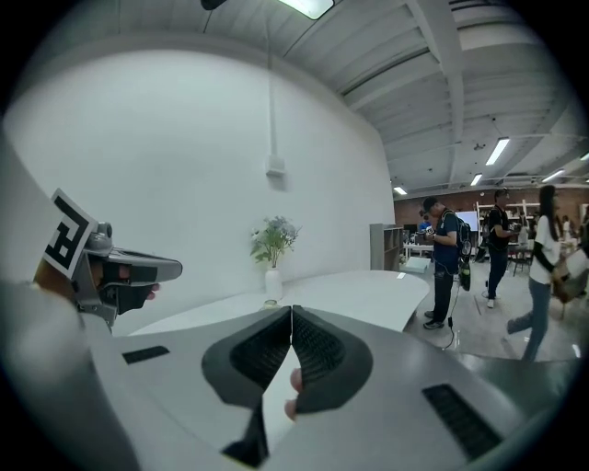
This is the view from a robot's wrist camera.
Operator: Depth reading at pixel (254, 109)? A rough figure will do. Don't use digits.
Robot: five hundred sixty-eight millimetres
Operator: Does this frame include the container? Answer yes or no.
Robot: yes
Operator: the depth at pixel (347, 281)? A rough figure will do. Don't use digits.
Robot: six hundred fourteen millimetres
